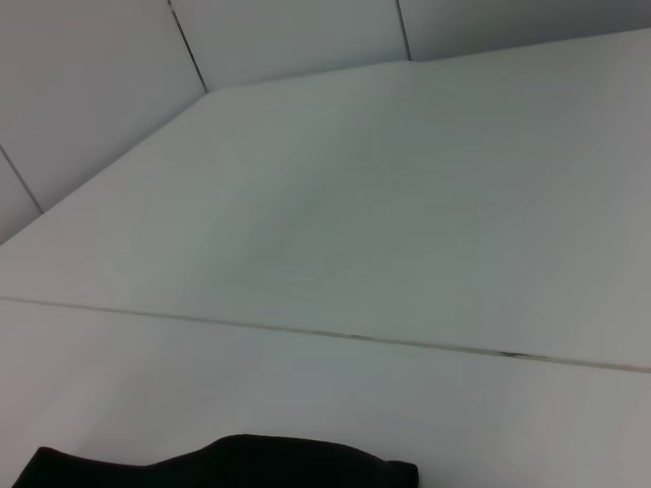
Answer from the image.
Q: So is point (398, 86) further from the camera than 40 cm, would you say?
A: yes
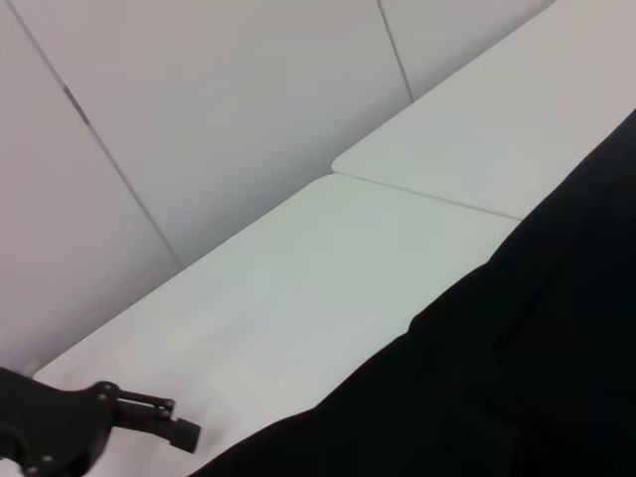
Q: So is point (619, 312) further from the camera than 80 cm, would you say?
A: no
